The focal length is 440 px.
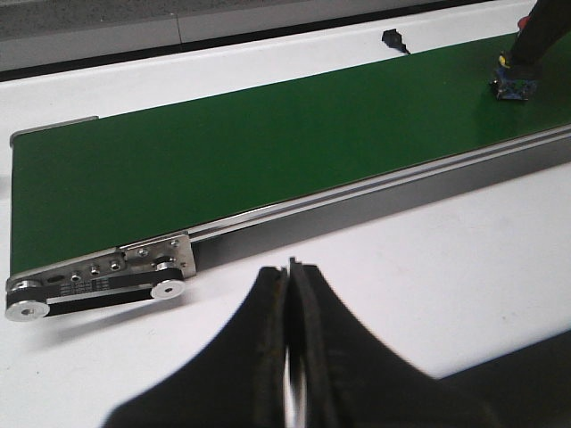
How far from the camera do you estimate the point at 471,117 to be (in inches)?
16.91

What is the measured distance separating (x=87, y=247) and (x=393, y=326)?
25.4 cm

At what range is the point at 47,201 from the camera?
360 millimetres

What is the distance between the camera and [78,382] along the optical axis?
1.115 ft

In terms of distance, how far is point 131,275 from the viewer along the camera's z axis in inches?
13.33

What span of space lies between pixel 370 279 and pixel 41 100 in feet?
1.449

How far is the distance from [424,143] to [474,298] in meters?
0.146

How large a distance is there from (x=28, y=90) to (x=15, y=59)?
0.042m

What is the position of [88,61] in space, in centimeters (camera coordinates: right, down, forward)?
(-25.9, -17.5, 57.8)

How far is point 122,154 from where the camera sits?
39.3 cm

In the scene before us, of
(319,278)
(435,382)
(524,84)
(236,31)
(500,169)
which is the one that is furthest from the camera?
(236,31)

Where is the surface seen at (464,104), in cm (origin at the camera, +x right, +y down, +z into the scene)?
(17.8, -9.0, 44.1)

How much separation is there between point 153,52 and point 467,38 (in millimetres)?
447

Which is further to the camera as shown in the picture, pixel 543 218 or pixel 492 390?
pixel 543 218

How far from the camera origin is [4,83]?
55.2 centimetres

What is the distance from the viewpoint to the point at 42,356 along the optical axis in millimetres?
352

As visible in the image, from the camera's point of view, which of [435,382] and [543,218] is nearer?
[435,382]

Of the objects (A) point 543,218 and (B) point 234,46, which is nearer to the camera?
(A) point 543,218

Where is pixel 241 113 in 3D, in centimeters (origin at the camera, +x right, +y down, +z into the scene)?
(-4.4, -7.9, 43.0)

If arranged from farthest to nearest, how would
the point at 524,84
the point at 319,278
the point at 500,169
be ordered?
the point at 500,169 → the point at 524,84 → the point at 319,278

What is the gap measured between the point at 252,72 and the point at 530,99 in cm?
32.7

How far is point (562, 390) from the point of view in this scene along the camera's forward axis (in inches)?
13.52

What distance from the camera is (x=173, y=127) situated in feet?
1.367
